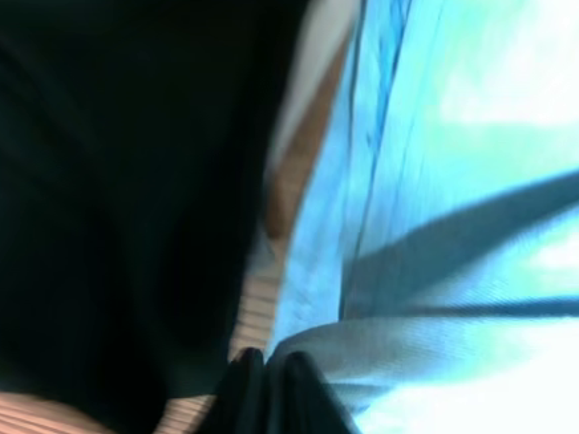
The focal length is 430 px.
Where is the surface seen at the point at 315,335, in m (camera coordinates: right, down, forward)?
(0.010, 0.047, 0.171)

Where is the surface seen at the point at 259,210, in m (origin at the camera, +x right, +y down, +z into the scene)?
(-0.011, -0.002, 0.163)

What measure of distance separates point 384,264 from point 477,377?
56mm

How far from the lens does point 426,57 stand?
0.136 m

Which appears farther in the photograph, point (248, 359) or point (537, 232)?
point (537, 232)

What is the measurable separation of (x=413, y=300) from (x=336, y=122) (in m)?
0.070

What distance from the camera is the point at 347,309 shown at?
16.5 cm

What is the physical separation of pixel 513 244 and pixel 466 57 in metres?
0.063

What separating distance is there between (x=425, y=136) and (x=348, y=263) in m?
0.052

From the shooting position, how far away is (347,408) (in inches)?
7.03

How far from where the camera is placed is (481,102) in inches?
5.37

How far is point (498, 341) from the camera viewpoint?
0.514ft

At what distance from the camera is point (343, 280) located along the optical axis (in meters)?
0.162

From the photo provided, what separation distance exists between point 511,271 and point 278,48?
0.108 meters

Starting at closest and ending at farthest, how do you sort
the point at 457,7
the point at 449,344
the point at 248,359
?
the point at 248,359 → the point at 457,7 → the point at 449,344

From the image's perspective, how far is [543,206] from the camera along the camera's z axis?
5.52 inches

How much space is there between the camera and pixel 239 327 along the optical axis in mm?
182

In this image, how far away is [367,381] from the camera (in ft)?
0.565

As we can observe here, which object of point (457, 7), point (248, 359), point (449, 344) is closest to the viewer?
point (248, 359)

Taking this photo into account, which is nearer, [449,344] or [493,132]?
[493,132]

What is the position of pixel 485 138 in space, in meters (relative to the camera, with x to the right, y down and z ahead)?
(0.062, -0.025, 0.139)

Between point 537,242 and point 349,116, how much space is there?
0.244 ft
